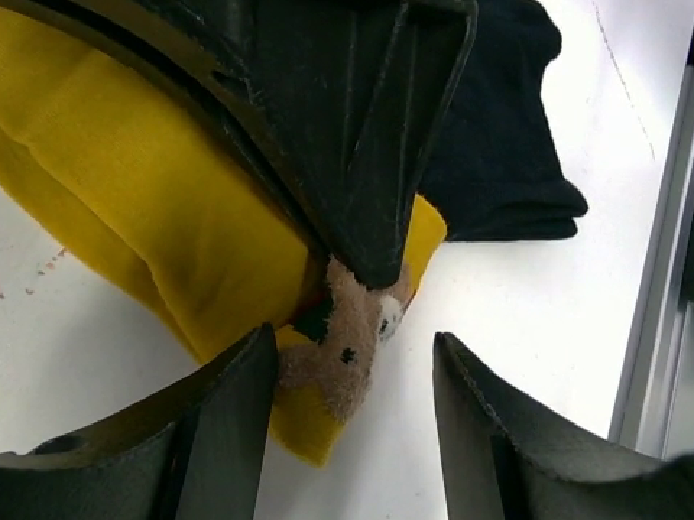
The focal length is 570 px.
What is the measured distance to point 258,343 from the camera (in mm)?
132

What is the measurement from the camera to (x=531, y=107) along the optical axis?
246mm

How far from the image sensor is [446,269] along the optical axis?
0.214m

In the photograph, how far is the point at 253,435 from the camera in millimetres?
123

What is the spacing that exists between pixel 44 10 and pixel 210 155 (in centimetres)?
5.8

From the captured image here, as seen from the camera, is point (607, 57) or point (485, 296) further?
point (607, 57)

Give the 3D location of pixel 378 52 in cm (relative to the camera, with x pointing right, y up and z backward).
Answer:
(0.7, 4.7, -13.0)

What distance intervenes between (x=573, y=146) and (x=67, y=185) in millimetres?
218

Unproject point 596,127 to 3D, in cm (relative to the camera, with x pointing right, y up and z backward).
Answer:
(12.5, 6.7, -27.9)

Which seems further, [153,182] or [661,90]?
[661,90]

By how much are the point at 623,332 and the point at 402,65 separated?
183 millimetres

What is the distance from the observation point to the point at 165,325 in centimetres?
16.3

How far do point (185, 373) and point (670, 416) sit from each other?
22.1cm

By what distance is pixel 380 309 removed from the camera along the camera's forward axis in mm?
163

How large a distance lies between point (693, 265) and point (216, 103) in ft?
0.841

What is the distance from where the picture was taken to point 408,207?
6.10 inches

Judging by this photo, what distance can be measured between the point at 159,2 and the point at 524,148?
0.178 metres

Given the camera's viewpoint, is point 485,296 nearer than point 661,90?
Yes

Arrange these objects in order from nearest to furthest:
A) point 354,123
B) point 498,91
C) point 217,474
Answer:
1. point 217,474
2. point 354,123
3. point 498,91

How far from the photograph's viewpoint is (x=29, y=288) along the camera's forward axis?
150 millimetres

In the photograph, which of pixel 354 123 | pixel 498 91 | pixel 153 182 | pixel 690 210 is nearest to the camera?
pixel 354 123

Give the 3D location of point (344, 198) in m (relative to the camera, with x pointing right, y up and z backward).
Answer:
(0.000, 0.015, -0.140)

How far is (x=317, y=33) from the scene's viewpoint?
12.2 centimetres
